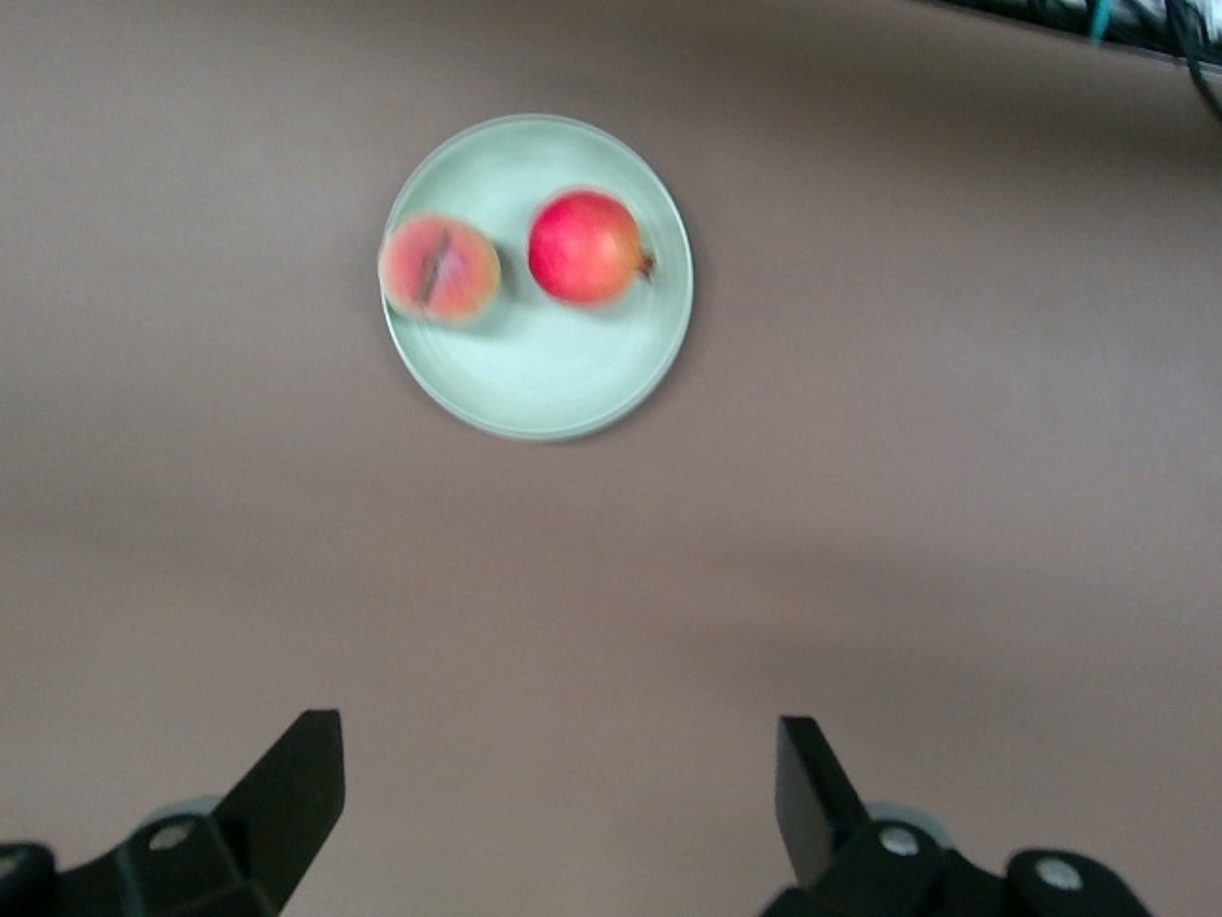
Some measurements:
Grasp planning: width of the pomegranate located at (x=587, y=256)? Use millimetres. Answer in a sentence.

The pomegranate located at (x=587, y=256) is approximately 77 mm in width.

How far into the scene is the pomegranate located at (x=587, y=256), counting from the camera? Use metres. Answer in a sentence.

From where the picture was taken, the pomegranate located at (x=587, y=256) is about 0.476 m away.

